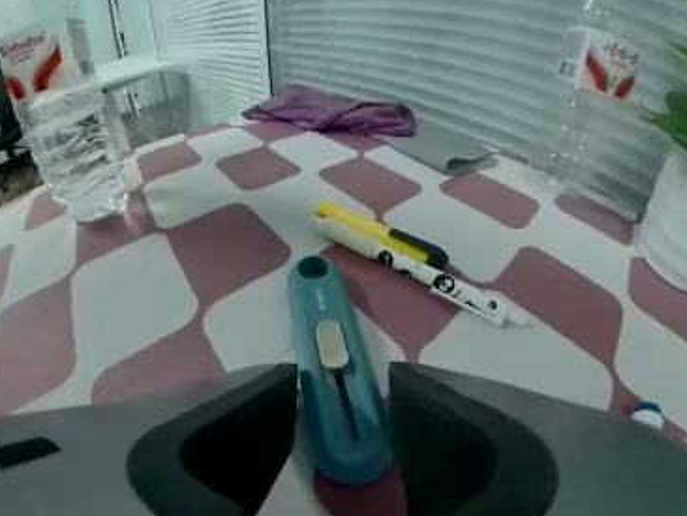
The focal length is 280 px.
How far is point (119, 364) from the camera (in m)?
0.108
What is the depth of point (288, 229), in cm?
19.5
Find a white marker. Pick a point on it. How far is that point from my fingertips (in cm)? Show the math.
Where the fingertips would meet: at (329, 356), depth ≈ 10.7 cm
White marker: at (485, 304), depth ≈ 13.8 cm
Forward = object depth - fingertip depth = 13.8 - 10.7 = 3.1 cm
Right of the fingertips ≈ 8.0 cm
Down from the fingertips ≈ -1.0 cm
Total distance = √(forward² + right² + down²) = √(3.1² + 8.0² + (-1.0)²) = 8.6 cm
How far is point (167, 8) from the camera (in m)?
0.903
